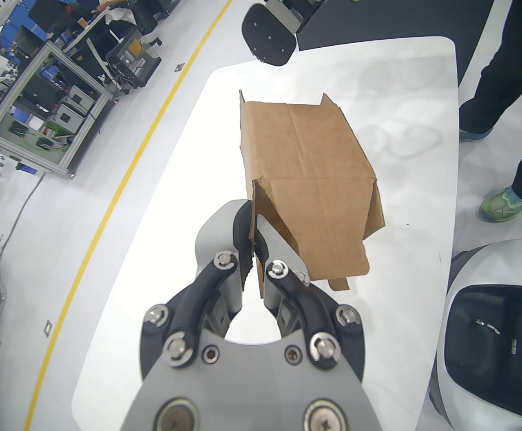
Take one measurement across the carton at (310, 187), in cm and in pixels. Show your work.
Actual span ≈ 8.6 cm
Opposite edges: (249, 198), (375, 176)
Apparent span = √((375 - 249)² + (198 - 176)²) = 128 px
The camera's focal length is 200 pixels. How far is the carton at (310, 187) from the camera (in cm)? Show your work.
Distance = focal length · actual span / apparent span = 200 · 8.6 / 128 = 13.4 cm
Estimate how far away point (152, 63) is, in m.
2.315
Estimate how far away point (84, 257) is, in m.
1.666
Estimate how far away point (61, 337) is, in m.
1.494
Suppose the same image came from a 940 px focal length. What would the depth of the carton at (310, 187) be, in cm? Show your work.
Distance = focal length · actual span / apparent span = 940 · 8.6 / 128 = 63.2 cm
